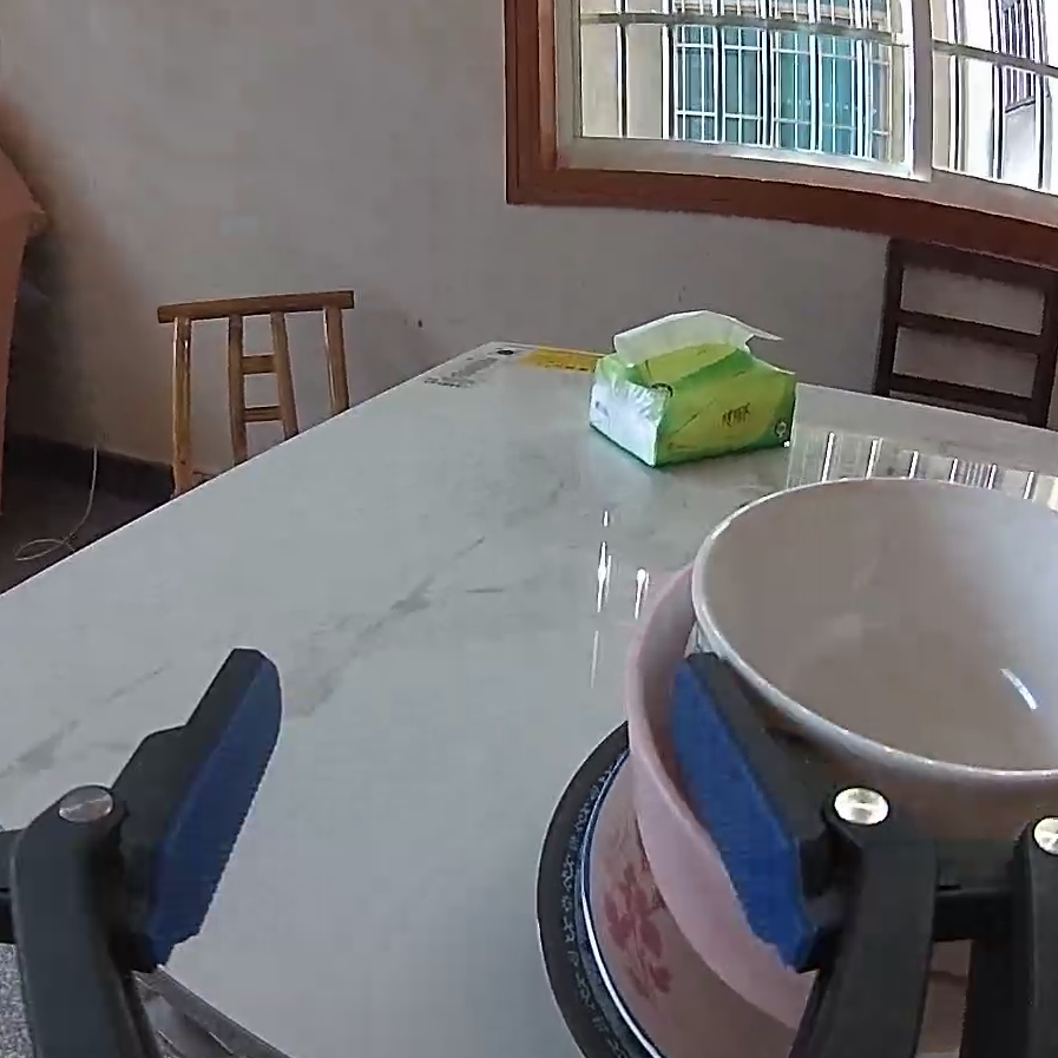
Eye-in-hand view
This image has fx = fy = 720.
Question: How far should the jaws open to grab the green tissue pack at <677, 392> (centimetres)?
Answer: 10 cm

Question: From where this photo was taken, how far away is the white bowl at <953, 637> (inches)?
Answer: 6 in

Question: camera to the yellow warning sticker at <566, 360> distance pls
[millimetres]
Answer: 761 mm

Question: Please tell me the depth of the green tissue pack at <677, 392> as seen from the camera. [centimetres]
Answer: 49 cm

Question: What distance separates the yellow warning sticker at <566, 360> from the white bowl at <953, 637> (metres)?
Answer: 0.63 m

